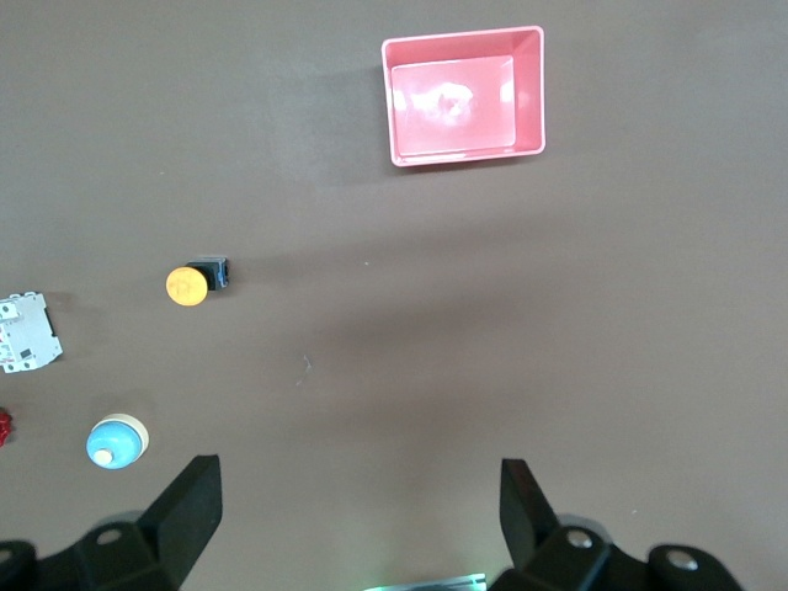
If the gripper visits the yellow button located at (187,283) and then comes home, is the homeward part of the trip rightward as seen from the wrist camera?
yes
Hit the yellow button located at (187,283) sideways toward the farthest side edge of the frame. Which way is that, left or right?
right
